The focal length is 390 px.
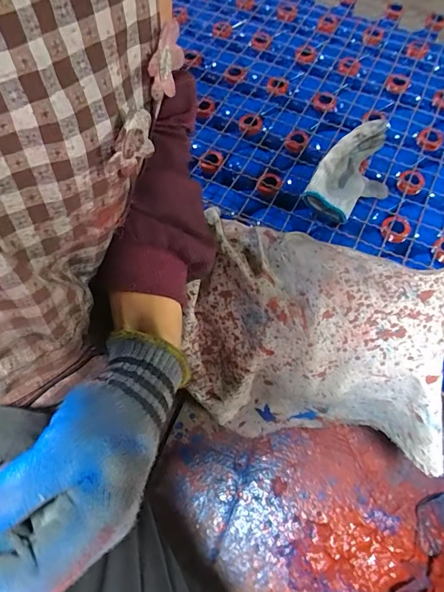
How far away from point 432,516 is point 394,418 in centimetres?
28.4

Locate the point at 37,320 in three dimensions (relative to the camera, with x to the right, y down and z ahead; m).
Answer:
(-0.104, 0.014, 0.222)

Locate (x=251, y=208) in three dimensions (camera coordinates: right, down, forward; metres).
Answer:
(0.047, -0.139, 0.627)

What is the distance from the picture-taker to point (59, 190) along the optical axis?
0.650 ft

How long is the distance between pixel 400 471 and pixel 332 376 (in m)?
0.384

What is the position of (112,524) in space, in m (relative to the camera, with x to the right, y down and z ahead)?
(-0.054, 0.114, 0.195)

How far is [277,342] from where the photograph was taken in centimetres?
36.9

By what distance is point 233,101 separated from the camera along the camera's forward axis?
29.23 inches

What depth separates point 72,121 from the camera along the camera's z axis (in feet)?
0.586

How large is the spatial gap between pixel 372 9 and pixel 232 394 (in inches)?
60.11

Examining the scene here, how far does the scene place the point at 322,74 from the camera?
775 millimetres

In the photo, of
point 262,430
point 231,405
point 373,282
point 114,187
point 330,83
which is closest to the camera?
point 114,187

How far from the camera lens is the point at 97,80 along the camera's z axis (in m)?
0.182

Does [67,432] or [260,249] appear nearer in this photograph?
[67,432]

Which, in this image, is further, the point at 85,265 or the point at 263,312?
the point at 263,312

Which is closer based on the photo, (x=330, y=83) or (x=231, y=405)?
(x=231, y=405)

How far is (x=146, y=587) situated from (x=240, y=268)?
0.869 feet

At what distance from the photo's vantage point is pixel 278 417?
48.6 cm

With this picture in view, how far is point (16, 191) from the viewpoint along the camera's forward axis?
18.7cm

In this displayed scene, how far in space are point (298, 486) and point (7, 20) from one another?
2.205 feet

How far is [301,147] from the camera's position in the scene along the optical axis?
0.675 meters

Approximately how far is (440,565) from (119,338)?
0.541m

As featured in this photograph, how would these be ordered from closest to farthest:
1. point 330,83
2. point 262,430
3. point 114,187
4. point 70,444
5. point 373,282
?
1. point 70,444
2. point 114,187
3. point 373,282
4. point 262,430
5. point 330,83
